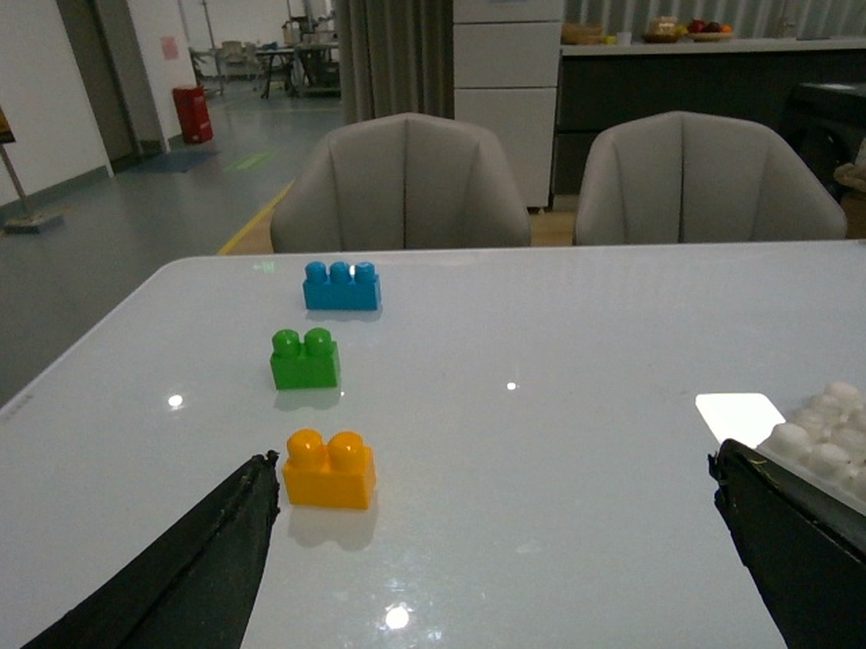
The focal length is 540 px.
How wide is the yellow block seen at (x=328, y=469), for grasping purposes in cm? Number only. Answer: 6.9
